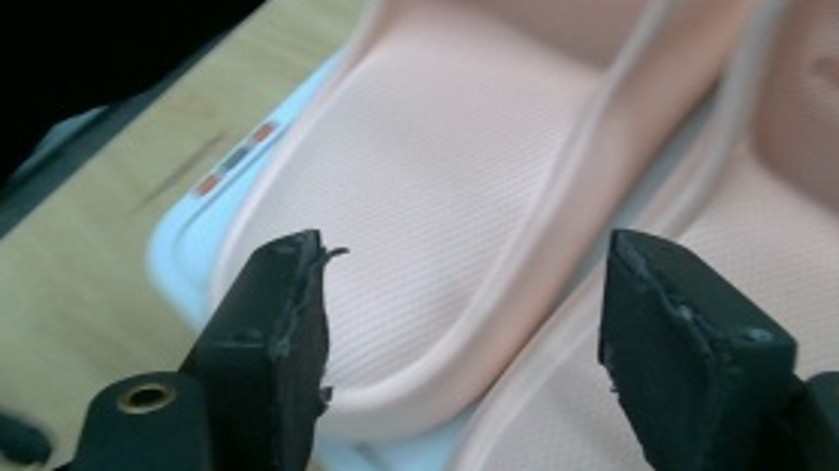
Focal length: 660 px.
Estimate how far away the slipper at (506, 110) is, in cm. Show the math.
True size ≈ 9.6 cm
Endpoints: (368, 12), (623, 194)
Size in the image = √((623 - 368)² + (194 - 12)²) = 313 px
Distance from the camera = focal length × true size / size in the image = 660 × 9.6 / 313 = 20.2 cm
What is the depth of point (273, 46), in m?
0.52
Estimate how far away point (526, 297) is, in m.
0.17
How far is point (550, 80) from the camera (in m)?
0.19
